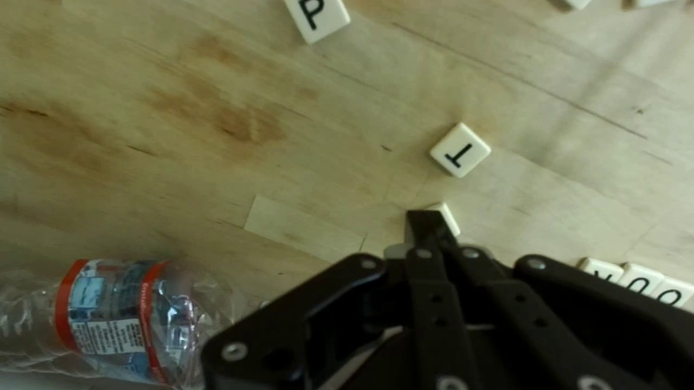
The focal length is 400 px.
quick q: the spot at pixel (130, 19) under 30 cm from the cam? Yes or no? yes
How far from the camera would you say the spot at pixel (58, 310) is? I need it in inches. 6.9 in
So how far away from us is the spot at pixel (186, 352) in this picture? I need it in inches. 7.6 in
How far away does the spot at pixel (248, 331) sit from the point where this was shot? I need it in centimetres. 9.1 cm
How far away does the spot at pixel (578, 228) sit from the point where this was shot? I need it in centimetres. 18.7 cm
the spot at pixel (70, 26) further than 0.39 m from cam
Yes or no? no
